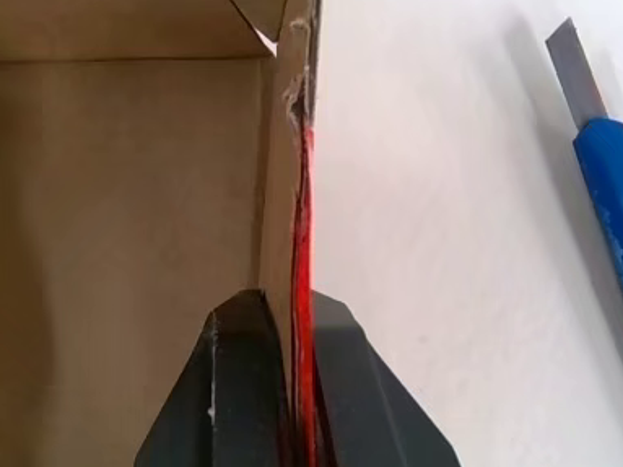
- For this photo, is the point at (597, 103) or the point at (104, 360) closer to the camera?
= point at (104, 360)
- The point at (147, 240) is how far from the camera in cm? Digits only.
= 14.5
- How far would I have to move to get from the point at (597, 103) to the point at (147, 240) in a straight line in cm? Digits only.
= 11.3
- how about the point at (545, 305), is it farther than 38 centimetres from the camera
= no
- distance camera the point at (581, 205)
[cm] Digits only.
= 16.5
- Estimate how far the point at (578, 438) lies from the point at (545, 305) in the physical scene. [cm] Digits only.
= 3.0
